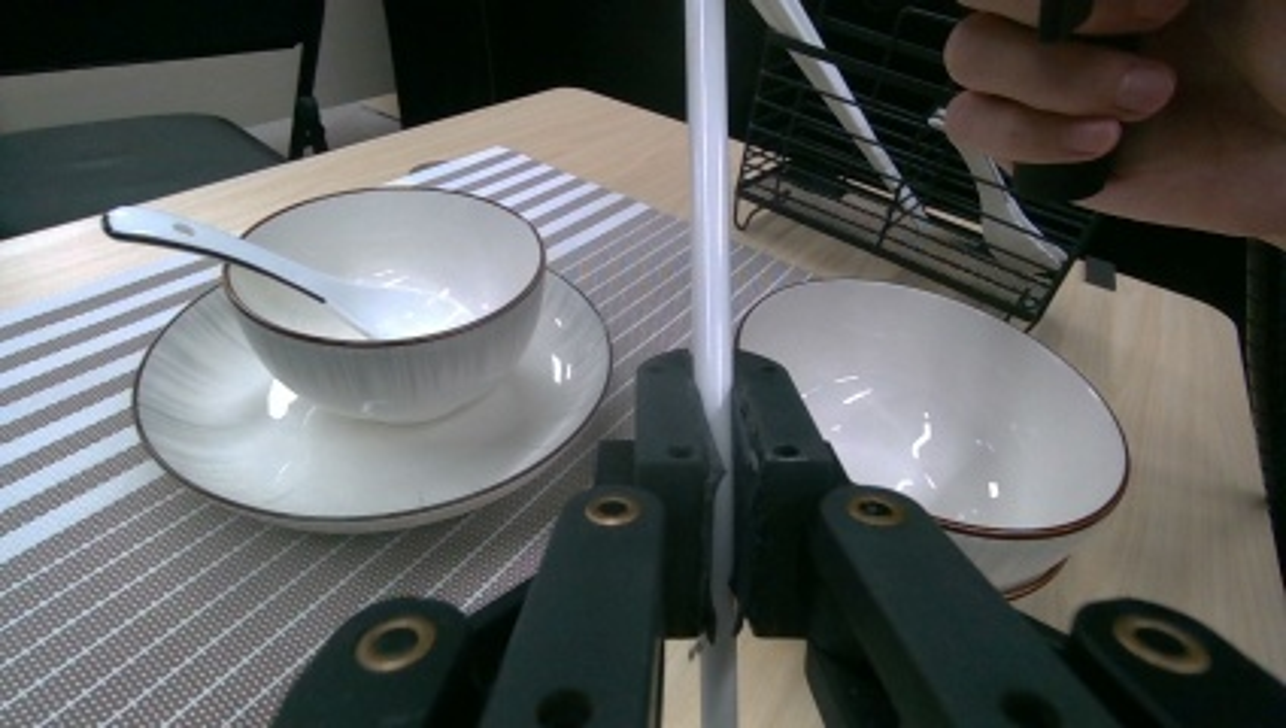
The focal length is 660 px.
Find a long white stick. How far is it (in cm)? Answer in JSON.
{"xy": [708, 65], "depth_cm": 9.9}
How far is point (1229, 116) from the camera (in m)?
0.169
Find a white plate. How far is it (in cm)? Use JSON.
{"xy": [319, 471], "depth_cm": 25.1}
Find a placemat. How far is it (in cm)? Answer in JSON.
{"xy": [177, 602], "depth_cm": 21.0}
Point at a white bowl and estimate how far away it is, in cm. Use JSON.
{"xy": [962, 420], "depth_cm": 23.1}
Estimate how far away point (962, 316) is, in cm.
23.5
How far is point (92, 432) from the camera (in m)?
0.258
